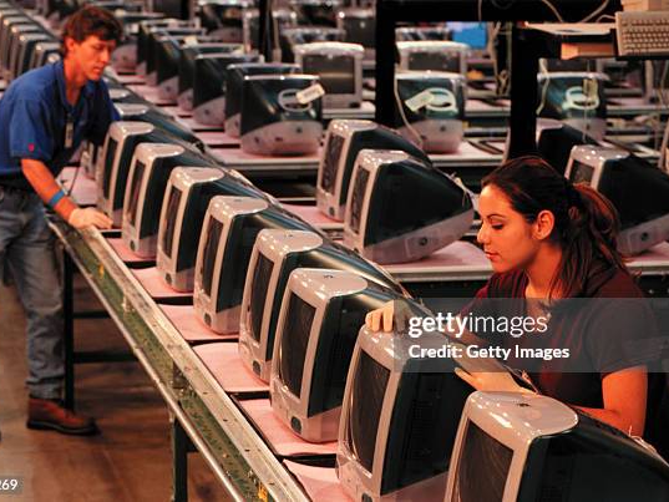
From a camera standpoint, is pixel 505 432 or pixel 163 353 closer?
pixel 505 432

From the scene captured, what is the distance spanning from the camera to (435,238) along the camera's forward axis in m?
5.43

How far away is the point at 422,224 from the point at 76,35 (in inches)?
51.9

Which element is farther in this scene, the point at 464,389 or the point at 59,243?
the point at 59,243

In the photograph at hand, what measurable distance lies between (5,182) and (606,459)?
350 centimetres

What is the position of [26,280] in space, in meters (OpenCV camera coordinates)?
(-1.06, 0.10, 5.89)

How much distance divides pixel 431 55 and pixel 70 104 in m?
4.06

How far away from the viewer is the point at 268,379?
4.05 meters

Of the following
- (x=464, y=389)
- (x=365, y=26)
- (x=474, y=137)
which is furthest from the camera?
(x=365, y=26)

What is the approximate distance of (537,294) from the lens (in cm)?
335

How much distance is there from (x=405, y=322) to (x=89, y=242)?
2616 mm

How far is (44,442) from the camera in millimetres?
5979

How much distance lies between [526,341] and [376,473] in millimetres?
442

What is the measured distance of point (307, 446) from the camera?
3601mm

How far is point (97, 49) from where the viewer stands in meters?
5.65

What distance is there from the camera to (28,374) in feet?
22.5

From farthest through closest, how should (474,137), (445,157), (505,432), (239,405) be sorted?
1. (474,137)
2. (445,157)
3. (239,405)
4. (505,432)

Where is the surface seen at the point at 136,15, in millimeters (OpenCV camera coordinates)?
(-1261, -1498, 10892)

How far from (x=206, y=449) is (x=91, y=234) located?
208 cm

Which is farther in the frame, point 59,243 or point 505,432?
point 59,243

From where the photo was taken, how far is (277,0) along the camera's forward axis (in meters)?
13.0

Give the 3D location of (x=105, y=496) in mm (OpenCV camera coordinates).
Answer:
(-734, 786, 5480)

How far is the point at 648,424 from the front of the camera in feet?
10.3
